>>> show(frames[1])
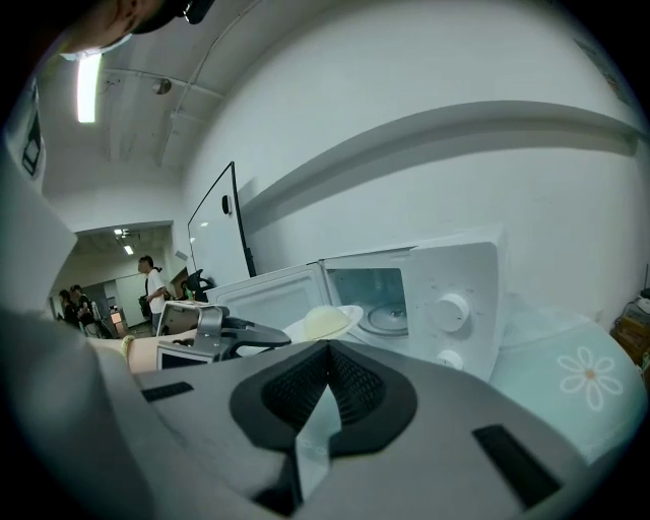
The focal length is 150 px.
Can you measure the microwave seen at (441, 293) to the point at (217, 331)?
26.3 cm
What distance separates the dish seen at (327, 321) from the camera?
25.8 cm
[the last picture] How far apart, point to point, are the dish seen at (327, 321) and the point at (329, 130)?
79.3 cm
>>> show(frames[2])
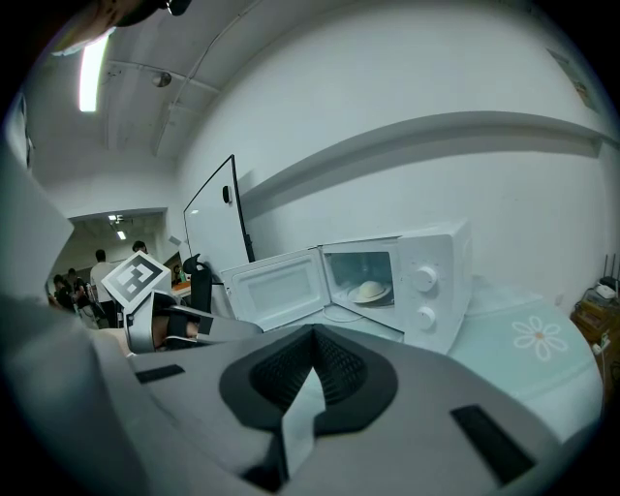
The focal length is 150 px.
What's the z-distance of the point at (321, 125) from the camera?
65.8 cm
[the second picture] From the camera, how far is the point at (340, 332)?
8.7 cm
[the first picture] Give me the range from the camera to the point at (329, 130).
59.2 cm
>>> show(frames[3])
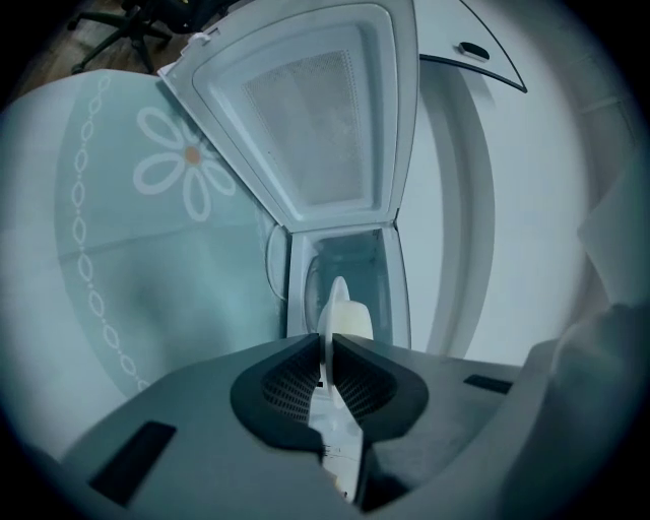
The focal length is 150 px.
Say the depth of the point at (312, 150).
17.9 cm
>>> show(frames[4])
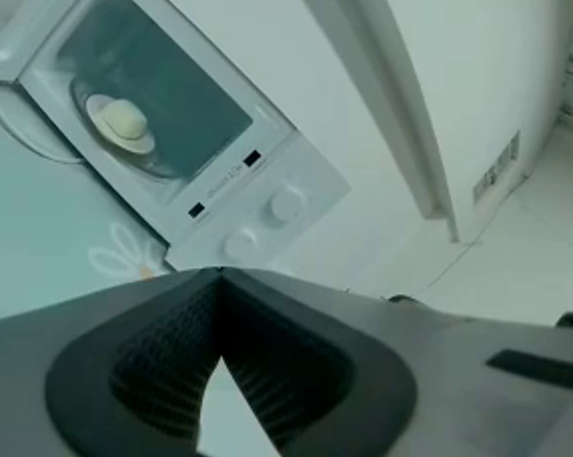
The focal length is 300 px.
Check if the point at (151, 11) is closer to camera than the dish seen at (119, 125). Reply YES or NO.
YES
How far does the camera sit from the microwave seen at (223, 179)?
37.1 cm
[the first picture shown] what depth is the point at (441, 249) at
13.7 cm
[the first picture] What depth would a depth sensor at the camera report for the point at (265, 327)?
22.1 cm
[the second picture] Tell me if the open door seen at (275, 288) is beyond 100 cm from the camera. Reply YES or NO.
NO
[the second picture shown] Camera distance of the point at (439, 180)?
55.9 cm
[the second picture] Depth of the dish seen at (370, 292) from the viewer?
44.5 cm
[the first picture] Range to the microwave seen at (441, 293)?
14.5 cm
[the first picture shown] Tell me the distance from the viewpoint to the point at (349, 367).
7.6 cm
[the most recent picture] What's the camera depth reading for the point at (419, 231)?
245.5 cm
